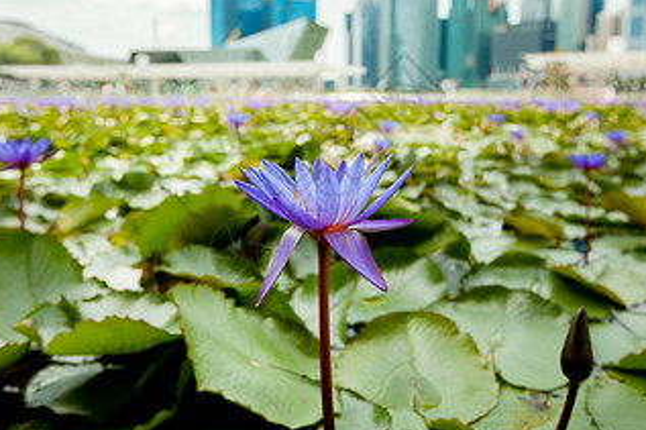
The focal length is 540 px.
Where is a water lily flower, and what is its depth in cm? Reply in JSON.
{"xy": [325, 210], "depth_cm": 33.1}
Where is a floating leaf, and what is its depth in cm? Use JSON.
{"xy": [418, 367], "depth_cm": 52.9}
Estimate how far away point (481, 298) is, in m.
0.66
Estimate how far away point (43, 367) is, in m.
0.53
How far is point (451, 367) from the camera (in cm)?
53.0
